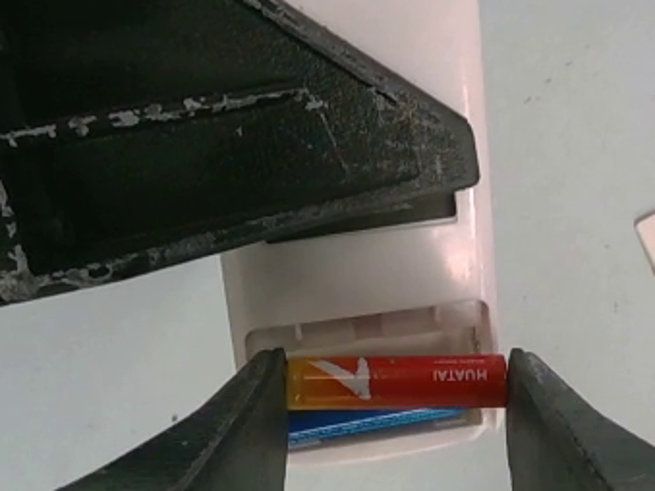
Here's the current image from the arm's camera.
Question: How far is it from the fingertips to the little red cylindrical battery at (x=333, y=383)? Tell me briefly.
Answer: I estimate 0.016 metres.

